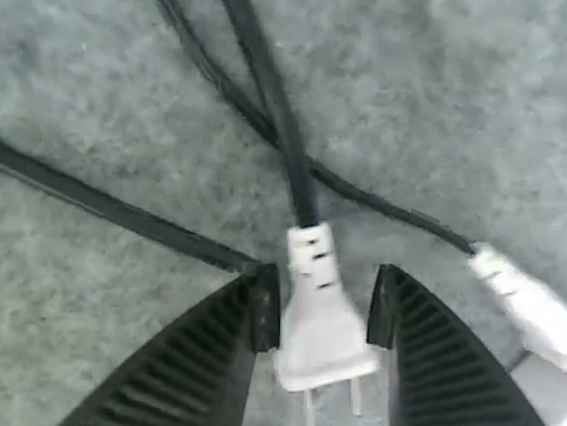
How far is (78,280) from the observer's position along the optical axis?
0.127m

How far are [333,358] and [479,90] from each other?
79 mm

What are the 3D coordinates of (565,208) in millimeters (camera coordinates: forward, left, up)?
(153, -83, 1)

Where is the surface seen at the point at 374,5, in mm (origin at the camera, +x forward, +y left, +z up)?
(130, -22, 51)

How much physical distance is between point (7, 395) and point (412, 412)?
0.094 m

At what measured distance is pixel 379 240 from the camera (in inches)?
5.60

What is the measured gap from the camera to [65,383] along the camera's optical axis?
0.431ft

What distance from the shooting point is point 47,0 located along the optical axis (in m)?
0.115

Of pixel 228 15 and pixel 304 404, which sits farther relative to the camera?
pixel 304 404

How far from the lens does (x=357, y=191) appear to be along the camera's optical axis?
13.6 cm

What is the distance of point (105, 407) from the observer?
8.7 centimetres

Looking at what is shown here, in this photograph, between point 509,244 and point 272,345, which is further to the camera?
point 509,244

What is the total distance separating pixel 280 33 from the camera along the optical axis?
0.126 metres

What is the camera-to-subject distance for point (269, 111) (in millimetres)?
128

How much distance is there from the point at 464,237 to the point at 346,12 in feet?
0.223

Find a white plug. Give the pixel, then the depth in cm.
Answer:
(317, 336), 13.1 cm

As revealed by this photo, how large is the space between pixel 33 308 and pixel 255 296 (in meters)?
0.051
